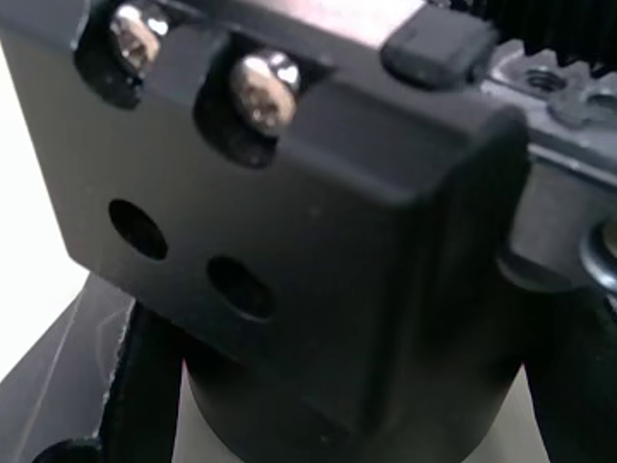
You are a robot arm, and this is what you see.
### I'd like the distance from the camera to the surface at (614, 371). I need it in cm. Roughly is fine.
Approximately 7cm.

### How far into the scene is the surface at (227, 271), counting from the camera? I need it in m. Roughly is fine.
Approximately 0.05m.

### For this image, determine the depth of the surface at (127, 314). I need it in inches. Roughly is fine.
Approximately 3in.

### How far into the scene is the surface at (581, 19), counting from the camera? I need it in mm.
Approximately 58mm.

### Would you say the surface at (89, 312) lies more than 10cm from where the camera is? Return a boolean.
False

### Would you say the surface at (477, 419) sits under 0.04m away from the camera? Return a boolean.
False

